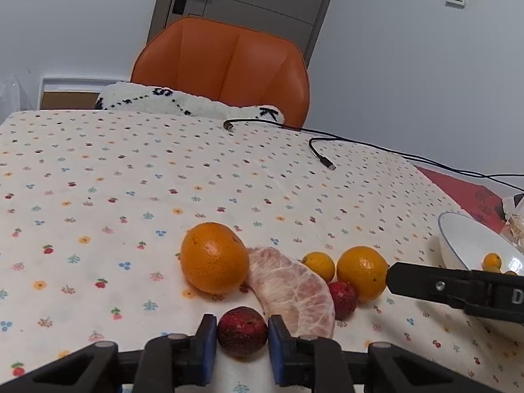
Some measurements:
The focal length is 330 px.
what depth is the dark red fruit at <241, 327> at
Use mm. Return JSON.
=> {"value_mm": 147}
what depth is the large round orange at <214, 257> at
Use mm. Return JSON.
=> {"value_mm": 179}
what depth is the peeled citrus segment at <288, 289> at
Use mm. Return JSON.
=> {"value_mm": 184}
Jaw opening for the large round orange at <214, 257>? Use mm. Return JSON.
=> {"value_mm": 39}
